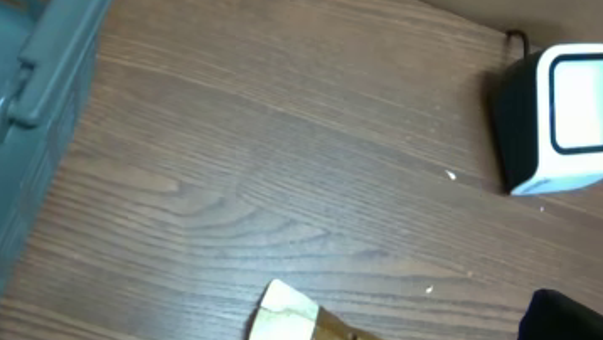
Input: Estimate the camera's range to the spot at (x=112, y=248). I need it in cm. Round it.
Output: 42cm.
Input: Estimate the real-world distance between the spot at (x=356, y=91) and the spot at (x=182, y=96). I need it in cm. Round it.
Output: 16cm.
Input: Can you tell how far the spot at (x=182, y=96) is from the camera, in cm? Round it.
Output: 46cm.
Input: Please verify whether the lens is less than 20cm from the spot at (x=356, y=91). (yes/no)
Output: No.
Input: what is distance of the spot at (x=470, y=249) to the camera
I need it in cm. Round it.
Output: 51cm.
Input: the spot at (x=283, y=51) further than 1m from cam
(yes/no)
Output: No.
